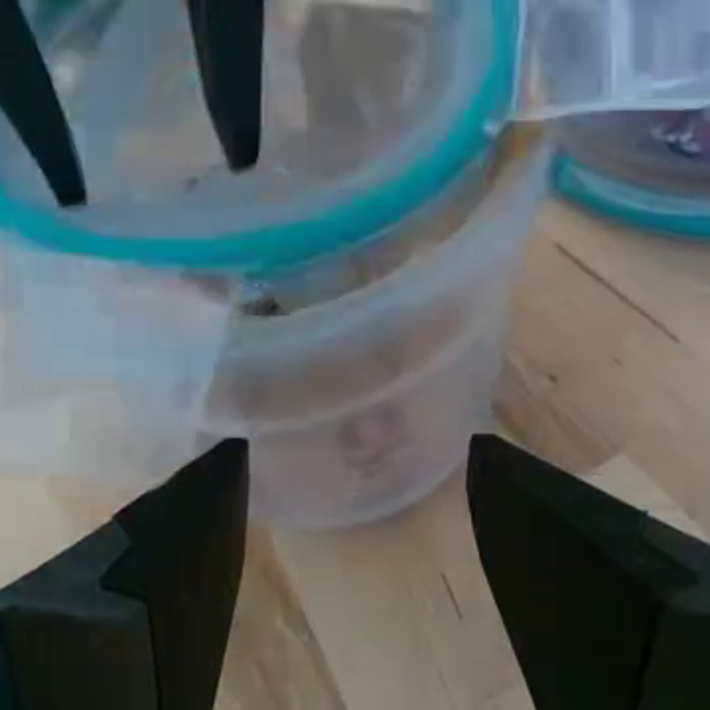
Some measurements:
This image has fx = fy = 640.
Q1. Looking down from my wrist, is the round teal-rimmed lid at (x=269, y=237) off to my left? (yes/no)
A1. yes

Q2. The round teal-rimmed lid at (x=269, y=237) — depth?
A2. 8.9 cm

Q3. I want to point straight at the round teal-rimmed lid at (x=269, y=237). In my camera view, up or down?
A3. up

